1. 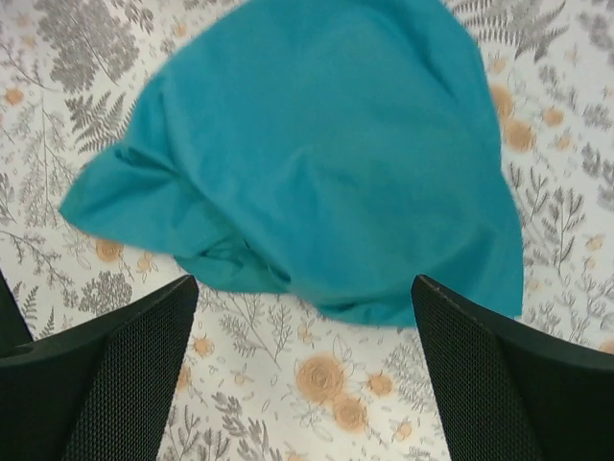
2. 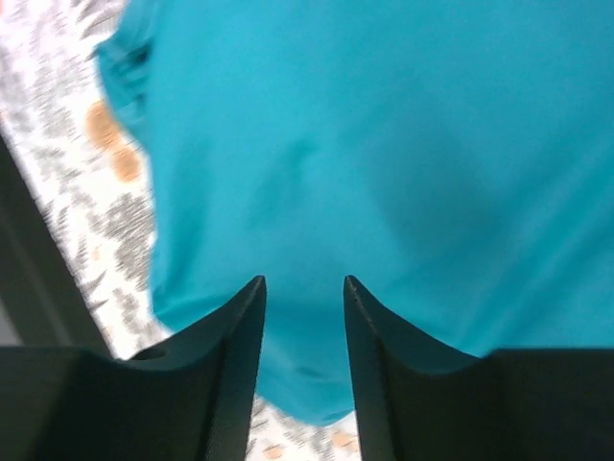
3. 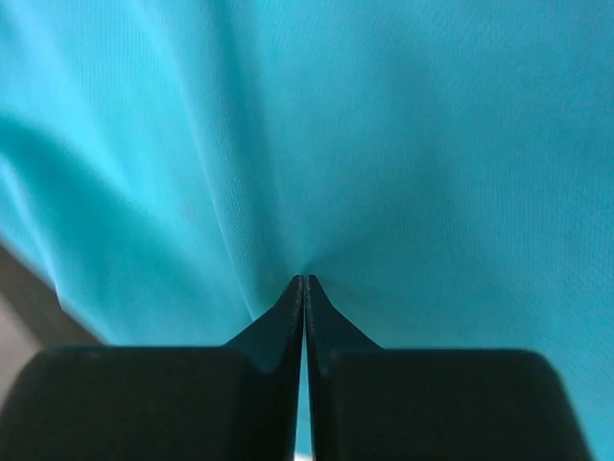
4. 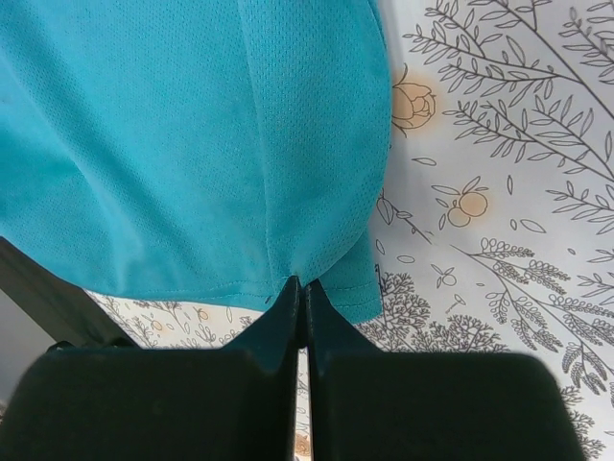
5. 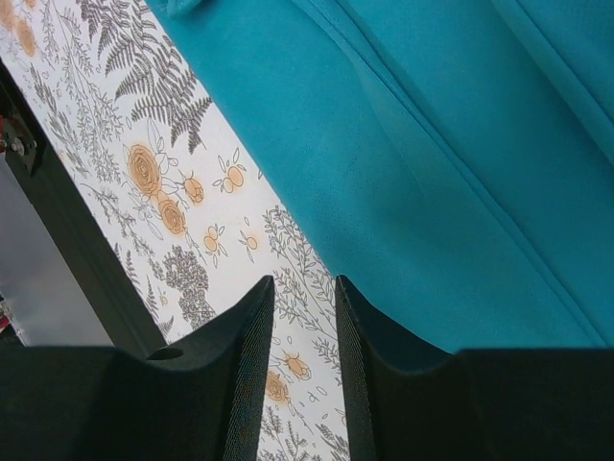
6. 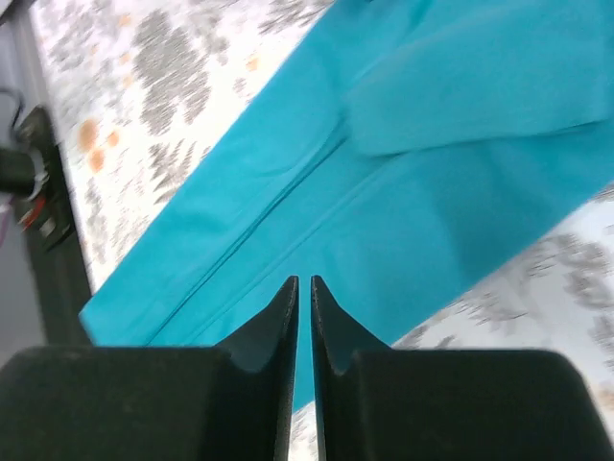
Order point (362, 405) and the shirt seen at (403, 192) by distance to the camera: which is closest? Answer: point (362, 405)
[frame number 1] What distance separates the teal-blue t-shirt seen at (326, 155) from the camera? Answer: about 35.0 centimeters
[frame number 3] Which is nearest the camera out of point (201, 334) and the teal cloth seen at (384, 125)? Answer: the teal cloth seen at (384, 125)
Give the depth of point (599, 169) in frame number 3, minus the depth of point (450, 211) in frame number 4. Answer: -5.1 centimeters
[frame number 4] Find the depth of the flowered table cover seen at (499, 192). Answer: about 13.5 centimeters
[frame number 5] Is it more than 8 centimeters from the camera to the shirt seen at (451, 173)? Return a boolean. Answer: true
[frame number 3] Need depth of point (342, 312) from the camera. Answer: about 15.2 centimeters
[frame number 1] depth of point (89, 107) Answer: about 41.2 centimeters
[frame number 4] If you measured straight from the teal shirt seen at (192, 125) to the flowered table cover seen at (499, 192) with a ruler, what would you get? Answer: about 12.8 centimeters
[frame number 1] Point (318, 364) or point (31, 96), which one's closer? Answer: point (318, 364)
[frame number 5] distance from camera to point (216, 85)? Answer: about 20.3 centimeters
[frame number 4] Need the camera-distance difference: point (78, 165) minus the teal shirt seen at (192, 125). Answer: about 2.5 centimeters
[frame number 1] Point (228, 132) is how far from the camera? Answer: about 35.4 centimeters
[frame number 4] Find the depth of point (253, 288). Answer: about 19.9 centimeters
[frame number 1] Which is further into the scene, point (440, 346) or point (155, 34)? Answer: point (155, 34)
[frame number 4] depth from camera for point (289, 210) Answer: about 15.1 centimeters
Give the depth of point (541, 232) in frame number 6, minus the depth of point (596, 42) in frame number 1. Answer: -14.9 centimeters
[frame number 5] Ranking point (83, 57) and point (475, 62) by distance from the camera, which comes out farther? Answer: point (83, 57)
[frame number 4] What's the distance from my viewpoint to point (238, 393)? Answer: about 3.5 centimeters
